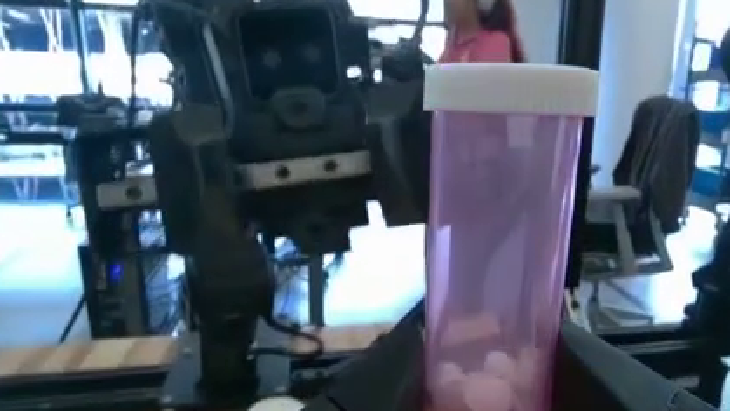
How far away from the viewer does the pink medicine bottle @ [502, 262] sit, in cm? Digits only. 8.9
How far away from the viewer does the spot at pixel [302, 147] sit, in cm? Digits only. 25.2
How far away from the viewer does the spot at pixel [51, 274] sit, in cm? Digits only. 337.1
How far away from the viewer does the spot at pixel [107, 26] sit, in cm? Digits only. 374.9
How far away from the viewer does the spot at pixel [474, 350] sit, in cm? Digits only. 9.1
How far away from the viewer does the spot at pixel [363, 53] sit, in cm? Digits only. 27.4
